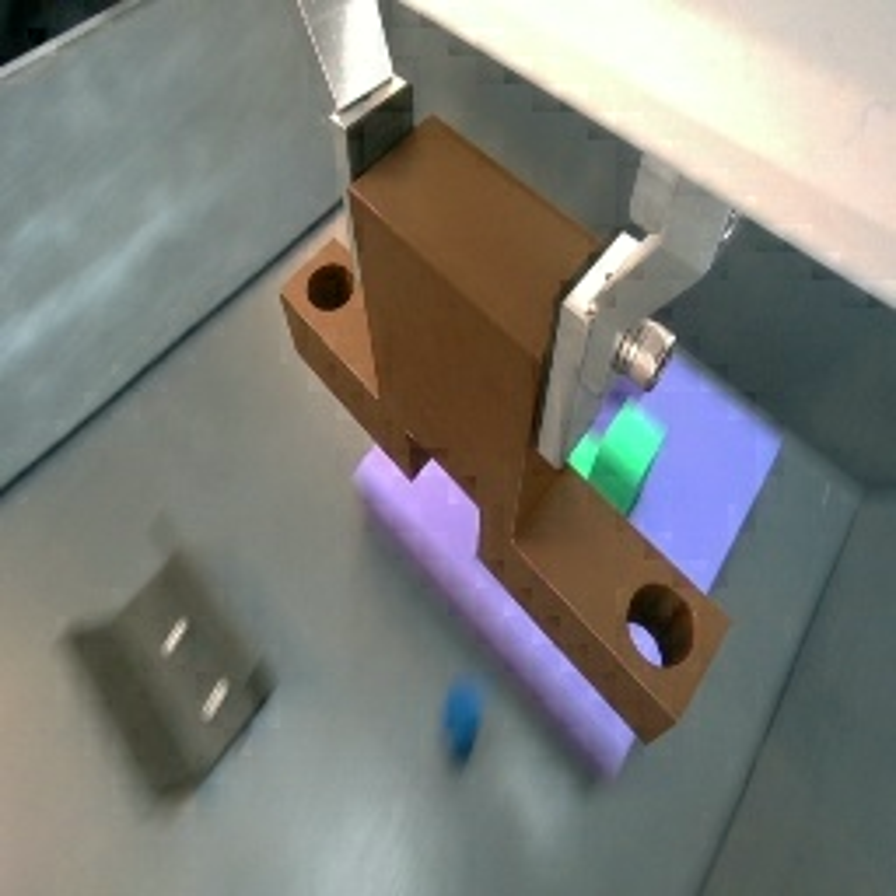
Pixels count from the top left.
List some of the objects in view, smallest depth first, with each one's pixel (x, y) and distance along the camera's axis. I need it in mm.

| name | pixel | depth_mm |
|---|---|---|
| gray metal bracket | [607, 330] | 106 |
| gray metal bracket | [173, 673] | 388 |
| purple bar | [715, 460] | 407 |

